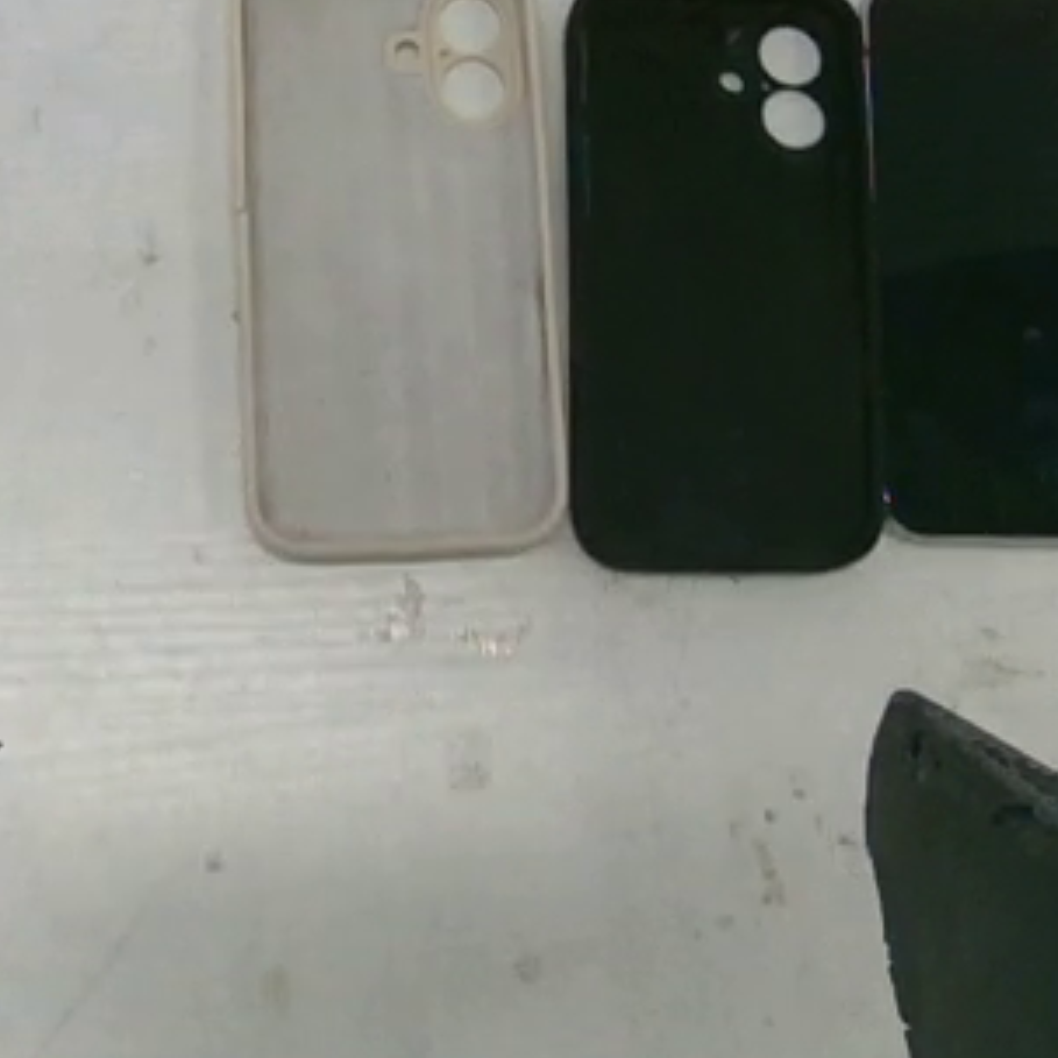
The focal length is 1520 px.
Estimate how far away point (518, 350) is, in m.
0.37
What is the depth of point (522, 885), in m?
0.35
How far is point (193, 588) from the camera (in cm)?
35.7
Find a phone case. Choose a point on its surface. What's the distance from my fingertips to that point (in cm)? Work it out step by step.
Where the fingertips would meet: pixel (404, 714), depth ~ 14.9 cm
Phone case: pixel (396, 242), depth ~ 37.4 cm
Ahead = object depth - fingertip depth = 37.4 - 14.9 = 22.5 cm
Right of the fingertips ~ -1.0 cm
Down from the fingertips ~ -9.1 cm
Distance = sqrt(ahead**2 + right**2 + down**2) = sqrt(22.5**2 + (-1.0)**2 + (-9.1)**2) = 24.3 cm
